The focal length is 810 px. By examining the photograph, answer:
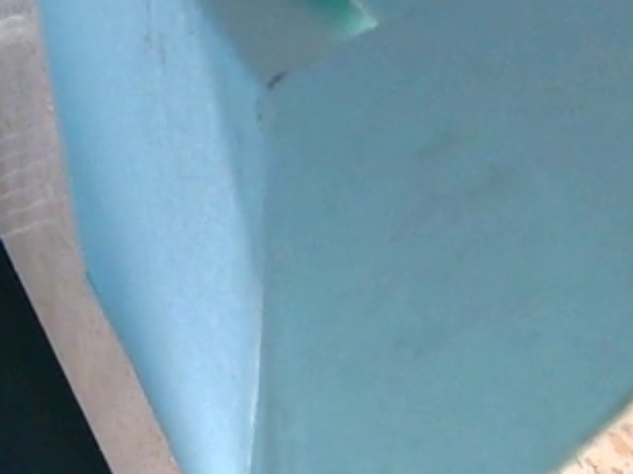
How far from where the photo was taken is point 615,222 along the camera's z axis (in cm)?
7.6

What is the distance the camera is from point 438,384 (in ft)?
0.242

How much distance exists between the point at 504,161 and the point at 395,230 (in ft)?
0.037

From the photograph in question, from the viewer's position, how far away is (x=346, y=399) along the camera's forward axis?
0.073 metres

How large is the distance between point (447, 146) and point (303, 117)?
0.013 m

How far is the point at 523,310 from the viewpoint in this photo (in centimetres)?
7.4

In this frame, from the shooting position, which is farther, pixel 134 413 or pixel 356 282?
pixel 134 413

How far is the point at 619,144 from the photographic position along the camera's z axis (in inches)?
2.95

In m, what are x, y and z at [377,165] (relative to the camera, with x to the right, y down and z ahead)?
(0.005, -0.006, 0.071)

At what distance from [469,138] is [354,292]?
0.055 ft

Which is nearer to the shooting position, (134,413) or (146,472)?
(134,413)

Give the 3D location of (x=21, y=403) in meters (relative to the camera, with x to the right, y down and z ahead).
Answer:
(-0.253, 0.143, 0.667)

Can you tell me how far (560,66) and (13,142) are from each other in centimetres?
44.0

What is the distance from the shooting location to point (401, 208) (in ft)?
0.235

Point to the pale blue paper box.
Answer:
[146,175]

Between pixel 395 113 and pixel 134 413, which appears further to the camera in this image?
pixel 134 413

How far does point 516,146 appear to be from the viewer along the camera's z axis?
2.84 inches

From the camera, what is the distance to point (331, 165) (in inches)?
2.81
